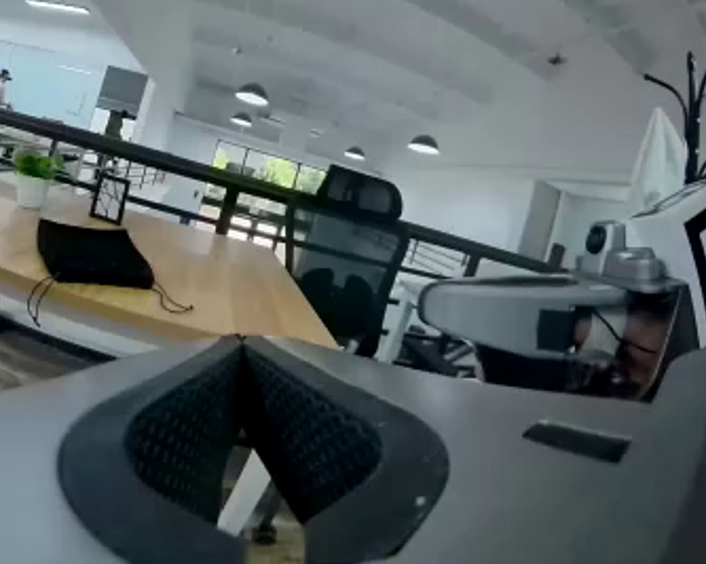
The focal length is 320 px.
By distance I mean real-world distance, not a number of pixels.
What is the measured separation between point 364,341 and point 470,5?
419.3cm

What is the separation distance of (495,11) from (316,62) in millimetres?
2862

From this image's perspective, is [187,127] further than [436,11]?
Yes

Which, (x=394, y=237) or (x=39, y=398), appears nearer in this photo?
(x=39, y=398)

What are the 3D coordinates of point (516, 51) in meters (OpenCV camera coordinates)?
(2.640, -3.026, 3.929)

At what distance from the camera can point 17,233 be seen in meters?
0.441

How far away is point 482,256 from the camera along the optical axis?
1932 mm

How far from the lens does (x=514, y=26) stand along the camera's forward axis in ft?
11.045

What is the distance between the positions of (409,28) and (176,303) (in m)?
4.782

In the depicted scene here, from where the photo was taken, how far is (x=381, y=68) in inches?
181.17

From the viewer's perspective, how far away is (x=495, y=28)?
3493mm

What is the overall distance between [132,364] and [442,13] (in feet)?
16.100

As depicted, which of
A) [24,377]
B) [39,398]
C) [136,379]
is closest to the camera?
[39,398]

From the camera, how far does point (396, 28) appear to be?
3.674 metres

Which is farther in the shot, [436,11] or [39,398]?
[436,11]

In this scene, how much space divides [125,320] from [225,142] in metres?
6.690

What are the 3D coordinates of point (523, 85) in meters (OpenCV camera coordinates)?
(2.968, -2.860, 4.588)

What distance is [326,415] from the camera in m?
0.081

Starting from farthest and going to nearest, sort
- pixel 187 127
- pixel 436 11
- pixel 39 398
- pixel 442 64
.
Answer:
pixel 187 127 → pixel 442 64 → pixel 436 11 → pixel 39 398

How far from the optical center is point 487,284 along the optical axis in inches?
6.99

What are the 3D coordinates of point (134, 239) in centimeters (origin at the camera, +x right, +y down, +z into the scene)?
(-60.2, -9.0, 75.1)

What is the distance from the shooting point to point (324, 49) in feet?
13.716

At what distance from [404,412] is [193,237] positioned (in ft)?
3.628
